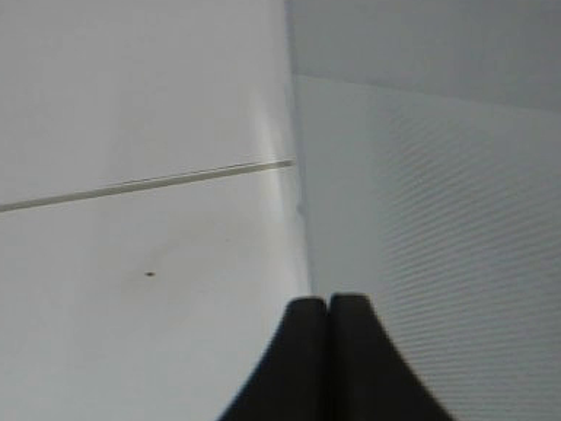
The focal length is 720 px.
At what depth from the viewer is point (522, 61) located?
0.165 metres

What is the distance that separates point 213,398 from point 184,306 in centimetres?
7.8

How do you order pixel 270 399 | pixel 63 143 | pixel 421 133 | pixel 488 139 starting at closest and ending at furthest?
pixel 270 399 → pixel 488 139 → pixel 421 133 → pixel 63 143

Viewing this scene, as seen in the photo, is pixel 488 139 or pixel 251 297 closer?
pixel 488 139

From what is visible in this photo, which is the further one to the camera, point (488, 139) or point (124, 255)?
point (124, 255)

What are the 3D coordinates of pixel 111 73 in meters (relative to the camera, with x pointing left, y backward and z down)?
(0.171, -0.742, -0.139)

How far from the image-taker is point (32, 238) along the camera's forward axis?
0.532 meters

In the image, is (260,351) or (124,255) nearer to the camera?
(260,351)

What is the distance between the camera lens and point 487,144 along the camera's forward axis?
0.186m

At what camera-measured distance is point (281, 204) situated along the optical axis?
528mm

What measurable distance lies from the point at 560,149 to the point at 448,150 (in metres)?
0.039

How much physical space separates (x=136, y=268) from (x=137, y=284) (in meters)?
0.017

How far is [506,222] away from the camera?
193 mm

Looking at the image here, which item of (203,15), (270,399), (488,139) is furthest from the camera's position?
(203,15)

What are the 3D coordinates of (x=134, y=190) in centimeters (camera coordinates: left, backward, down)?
(11.3, -57.1, -1.6)

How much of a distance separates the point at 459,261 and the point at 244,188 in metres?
0.346

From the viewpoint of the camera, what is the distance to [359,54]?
21.8 centimetres

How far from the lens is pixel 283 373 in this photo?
93mm

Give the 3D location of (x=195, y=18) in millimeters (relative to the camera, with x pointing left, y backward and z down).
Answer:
(98, -841, -224)

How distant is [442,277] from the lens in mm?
229

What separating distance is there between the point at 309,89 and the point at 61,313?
0.279 meters

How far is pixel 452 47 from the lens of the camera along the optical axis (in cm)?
18.3
